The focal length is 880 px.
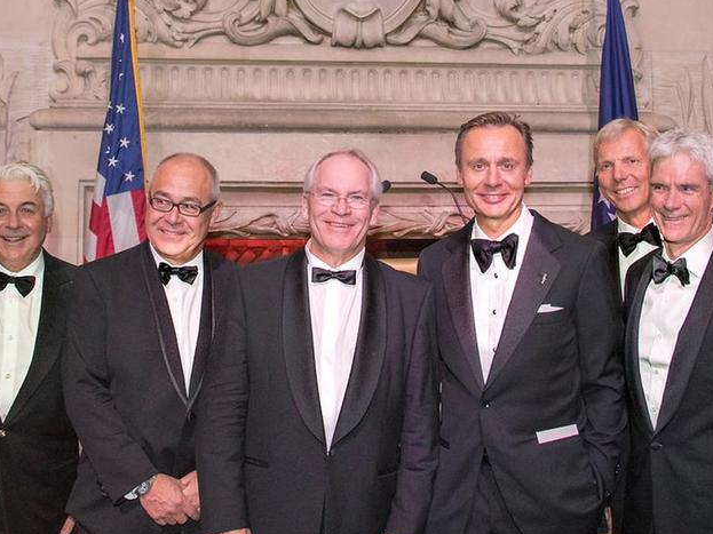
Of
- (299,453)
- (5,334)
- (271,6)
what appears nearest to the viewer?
(299,453)

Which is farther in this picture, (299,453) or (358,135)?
(358,135)

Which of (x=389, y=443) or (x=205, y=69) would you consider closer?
(x=389, y=443)

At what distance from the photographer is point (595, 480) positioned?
2.56m

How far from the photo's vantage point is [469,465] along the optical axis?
2523mm

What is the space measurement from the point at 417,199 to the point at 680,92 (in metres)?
1.80

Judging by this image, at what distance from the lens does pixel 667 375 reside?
269 cm

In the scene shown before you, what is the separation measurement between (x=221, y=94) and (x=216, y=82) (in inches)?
3.0

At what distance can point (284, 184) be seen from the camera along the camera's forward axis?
5.20 metres

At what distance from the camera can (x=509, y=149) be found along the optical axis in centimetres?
259

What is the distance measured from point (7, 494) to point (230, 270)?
1.00m

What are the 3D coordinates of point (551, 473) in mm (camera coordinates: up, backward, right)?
(-567, -2494, 529)

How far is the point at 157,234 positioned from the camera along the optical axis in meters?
2.65

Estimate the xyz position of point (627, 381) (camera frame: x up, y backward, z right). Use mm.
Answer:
(-346, -2778, 817)

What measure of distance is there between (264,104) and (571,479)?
3234mm

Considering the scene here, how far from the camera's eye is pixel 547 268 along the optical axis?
2580 millimetres

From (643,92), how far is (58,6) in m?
3.59

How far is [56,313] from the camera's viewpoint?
2.87 metres

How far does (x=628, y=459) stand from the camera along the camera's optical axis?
281cm

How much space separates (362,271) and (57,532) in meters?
1.34

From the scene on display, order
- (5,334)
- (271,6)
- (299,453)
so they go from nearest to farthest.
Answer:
(299,453)
(5,334)
(271,6)

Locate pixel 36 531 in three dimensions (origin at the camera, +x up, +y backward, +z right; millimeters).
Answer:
(-850, -2757, -1027)
